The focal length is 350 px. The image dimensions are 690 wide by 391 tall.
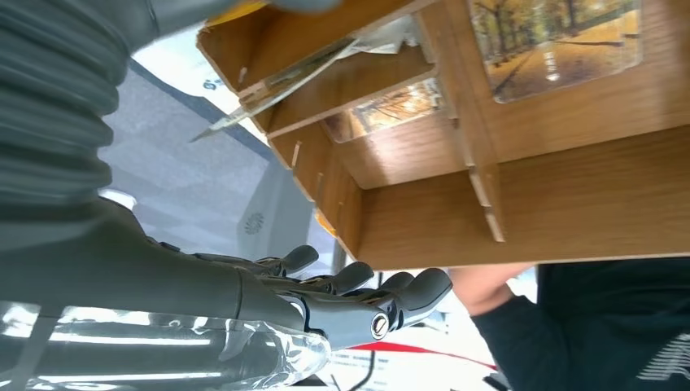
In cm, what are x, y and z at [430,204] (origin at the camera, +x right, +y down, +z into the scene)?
(5.5, 0.3, 22.8)

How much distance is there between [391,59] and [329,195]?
102mm

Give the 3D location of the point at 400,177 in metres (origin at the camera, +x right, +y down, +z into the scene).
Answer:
(0.039, -0.015, 0.245)

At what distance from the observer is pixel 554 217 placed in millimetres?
182

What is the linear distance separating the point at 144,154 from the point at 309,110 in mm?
2335

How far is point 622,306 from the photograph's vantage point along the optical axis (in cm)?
58.3

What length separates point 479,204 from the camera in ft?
0.685

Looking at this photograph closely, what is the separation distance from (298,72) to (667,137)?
0.590 feet

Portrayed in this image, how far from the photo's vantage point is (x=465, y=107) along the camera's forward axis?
16.7 cm

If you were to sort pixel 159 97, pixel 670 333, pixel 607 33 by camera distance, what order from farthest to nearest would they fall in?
pixel 159 97 → pixel 670 333 → pixel 607 33

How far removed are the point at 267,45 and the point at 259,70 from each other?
0.061 feet

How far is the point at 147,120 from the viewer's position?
71.18 inches

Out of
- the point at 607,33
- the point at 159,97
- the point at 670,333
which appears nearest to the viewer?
the point at 607,33

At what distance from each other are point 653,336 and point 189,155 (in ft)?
7.061

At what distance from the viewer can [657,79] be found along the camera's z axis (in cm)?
15.7

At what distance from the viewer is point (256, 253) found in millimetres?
1297

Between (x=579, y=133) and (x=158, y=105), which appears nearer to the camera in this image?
(x=579, y=133)

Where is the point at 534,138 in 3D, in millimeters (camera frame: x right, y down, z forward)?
(105, -34, 194)

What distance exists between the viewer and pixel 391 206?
0.245 m

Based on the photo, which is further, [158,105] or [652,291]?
[158,105]

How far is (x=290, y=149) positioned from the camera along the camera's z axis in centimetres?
20.8

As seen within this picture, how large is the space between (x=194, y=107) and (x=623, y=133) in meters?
1.747

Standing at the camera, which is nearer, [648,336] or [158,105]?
[648,336]
